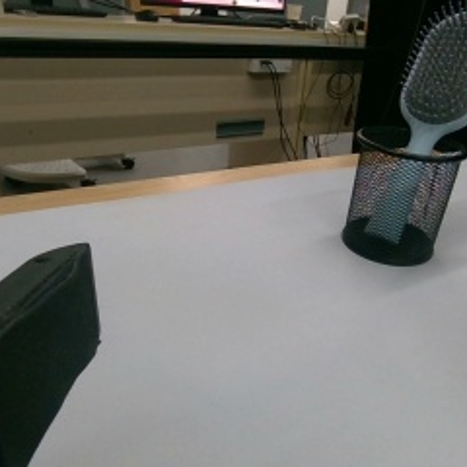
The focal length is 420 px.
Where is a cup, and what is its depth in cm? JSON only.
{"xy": [403, 183], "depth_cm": 32.6}
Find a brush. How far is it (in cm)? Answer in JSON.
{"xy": [460, 53], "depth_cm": 34.8}
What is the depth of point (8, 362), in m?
0.06
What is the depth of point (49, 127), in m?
1.33
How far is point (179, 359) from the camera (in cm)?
24.8
